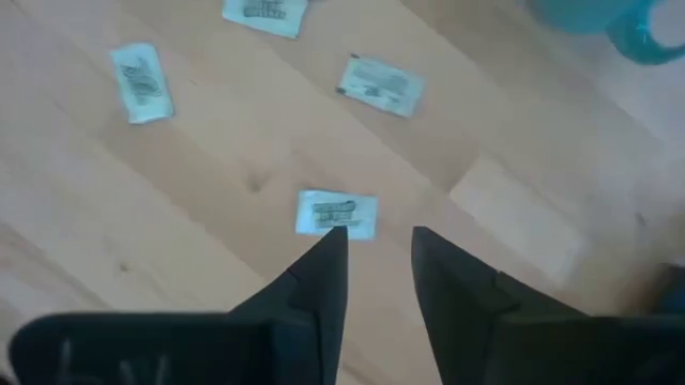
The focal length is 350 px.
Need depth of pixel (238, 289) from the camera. 26.6 cm
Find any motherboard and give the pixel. No motherboard in view, so I can't say.
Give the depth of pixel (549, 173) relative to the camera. 27.1 cm
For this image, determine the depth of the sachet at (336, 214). 26.8 cm
